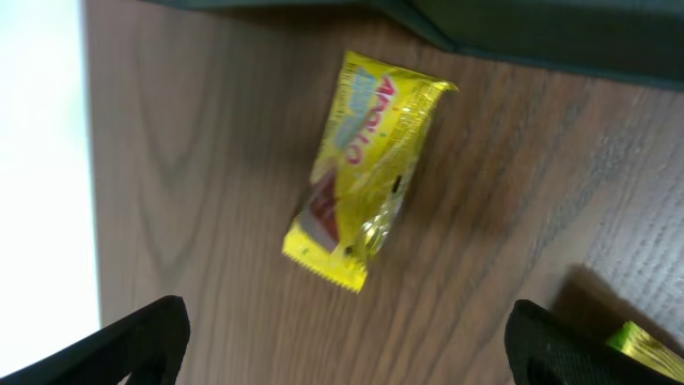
So how long's the small yellow-green packet at (388,95)? In inches, please. Tell me briefly. Answer: I'd guess 4.3 inches.
Estimate depth: the green packet at (633,341). In inches, please. Tell me briefly. Answer: The depth is 4.7 inches.
Estimate the distance that separates the small yellow-green packet at (388,95) and the green packet at (633,341). In inches, please. Tell me briefly. Answer: roughly 5.0 inches
